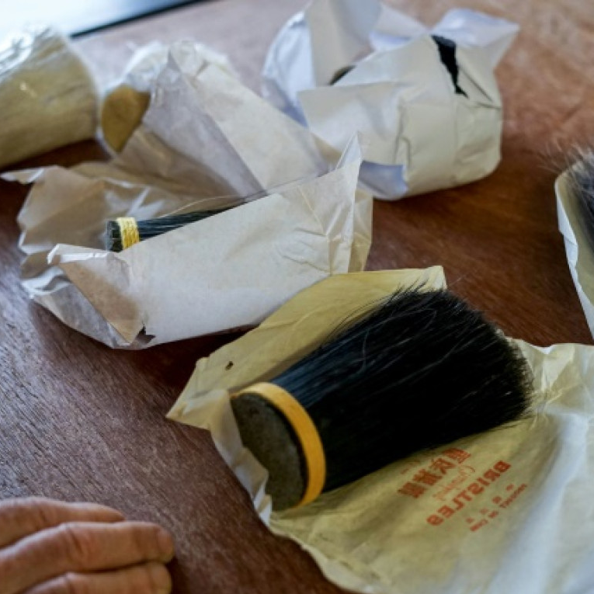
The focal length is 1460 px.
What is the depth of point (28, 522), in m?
0.582
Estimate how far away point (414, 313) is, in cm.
63.8
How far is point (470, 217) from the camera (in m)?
0.777
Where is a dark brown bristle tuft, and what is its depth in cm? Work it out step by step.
Position in the image: (394, 389)
Opposite edges: (249, 449), (510, 342)
Apparent size = √((510 - 249)² + (449 - 342)²) = 282 px
True size ≈ 12.0 cm
Depth = focal length × true size / apparent size = 1460 × 12.0 / 282 = 62.1 cm
